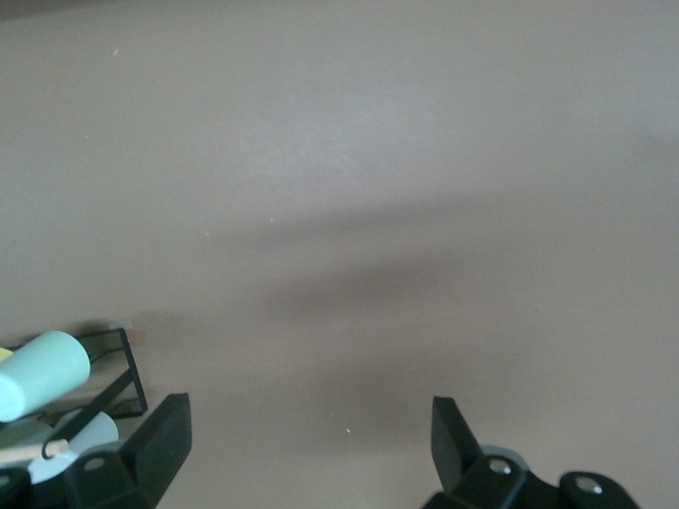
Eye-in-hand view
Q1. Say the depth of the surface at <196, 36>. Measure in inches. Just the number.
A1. 19.3

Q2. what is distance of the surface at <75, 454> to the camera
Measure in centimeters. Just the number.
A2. 43.9

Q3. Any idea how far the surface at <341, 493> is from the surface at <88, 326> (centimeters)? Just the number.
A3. 43.8

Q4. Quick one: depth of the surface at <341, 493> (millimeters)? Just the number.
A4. 613

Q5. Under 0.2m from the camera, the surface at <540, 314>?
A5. no

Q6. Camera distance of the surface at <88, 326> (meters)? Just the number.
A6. 0.560

